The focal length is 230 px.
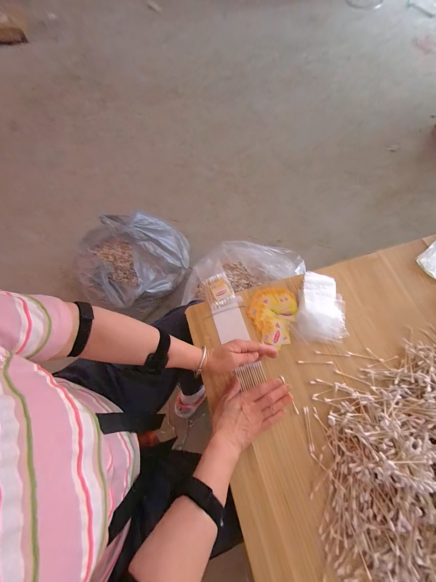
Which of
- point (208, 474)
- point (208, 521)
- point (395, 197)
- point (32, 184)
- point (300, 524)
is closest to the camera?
point (208, 521)

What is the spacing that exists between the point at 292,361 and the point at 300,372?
0.082 feet

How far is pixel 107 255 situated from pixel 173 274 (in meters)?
0.315

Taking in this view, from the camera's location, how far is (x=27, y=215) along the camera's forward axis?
1119 millimetres

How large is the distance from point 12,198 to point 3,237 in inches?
7.19

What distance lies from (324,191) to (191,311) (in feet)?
4.102

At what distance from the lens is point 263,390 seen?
0.420 metres

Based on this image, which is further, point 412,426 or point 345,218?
point 345,218

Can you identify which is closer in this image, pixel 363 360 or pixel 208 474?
pixel 208 474

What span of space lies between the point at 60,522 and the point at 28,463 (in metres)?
0.052

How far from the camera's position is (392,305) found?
0.527m

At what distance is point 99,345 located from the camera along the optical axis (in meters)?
0.336

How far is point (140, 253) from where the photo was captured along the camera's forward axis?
36.63 inches

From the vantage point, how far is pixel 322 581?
334 mm

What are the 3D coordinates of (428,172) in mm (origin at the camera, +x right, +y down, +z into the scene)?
(1272, -717, 1401)

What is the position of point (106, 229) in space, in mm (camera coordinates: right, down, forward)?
(-465, -258, 969)

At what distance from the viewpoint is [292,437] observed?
409 millimetres

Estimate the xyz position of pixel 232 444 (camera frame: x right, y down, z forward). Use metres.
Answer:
(0.023, 0.243, 0.368)

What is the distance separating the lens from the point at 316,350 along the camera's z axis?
1.537ft

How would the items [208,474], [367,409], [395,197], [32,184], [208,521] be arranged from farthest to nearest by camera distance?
[395,197] → [32,184] → [367,409] → [208,474] → [208,521]

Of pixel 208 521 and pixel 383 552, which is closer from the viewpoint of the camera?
pixel 208 521

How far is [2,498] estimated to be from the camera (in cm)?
15.7

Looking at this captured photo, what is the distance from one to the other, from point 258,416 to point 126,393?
0.247 meters
